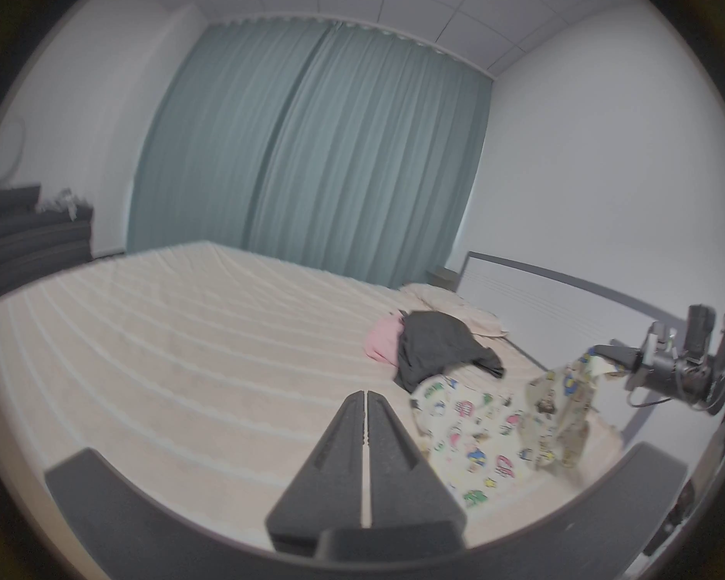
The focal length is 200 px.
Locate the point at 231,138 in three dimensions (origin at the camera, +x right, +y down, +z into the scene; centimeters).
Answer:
(-108.0, -125.0, 122.2)

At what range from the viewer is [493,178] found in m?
1.332

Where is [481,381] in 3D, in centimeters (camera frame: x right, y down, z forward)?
(36.5, 28.1, 52.3)

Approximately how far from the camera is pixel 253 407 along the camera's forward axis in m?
0.267

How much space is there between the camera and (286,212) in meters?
1.476

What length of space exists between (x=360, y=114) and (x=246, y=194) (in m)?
1.135

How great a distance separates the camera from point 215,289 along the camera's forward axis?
59.6cm

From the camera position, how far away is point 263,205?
143.1 cm

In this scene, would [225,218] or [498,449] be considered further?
[225,218]

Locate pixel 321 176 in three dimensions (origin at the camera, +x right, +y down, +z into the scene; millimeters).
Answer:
(-322, -898, 1433)

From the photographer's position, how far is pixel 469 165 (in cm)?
154.9

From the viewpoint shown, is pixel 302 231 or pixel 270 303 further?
pixel 302 231

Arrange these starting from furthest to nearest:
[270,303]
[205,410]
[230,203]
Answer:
[230,203] → [270,303] → [205,410]

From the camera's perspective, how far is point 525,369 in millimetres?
683

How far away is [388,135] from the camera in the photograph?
1.399 m

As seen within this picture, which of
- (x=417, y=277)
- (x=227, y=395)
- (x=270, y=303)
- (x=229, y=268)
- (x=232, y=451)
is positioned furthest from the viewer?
(x=417, y=277)

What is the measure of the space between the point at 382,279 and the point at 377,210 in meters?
0.579

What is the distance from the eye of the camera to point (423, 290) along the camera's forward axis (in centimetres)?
130.8

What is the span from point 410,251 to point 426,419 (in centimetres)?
158.7

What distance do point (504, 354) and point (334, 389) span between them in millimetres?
853

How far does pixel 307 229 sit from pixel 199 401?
1.474 metres

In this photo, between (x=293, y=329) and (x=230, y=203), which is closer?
(x=293, y=329)

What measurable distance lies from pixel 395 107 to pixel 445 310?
1705 mm
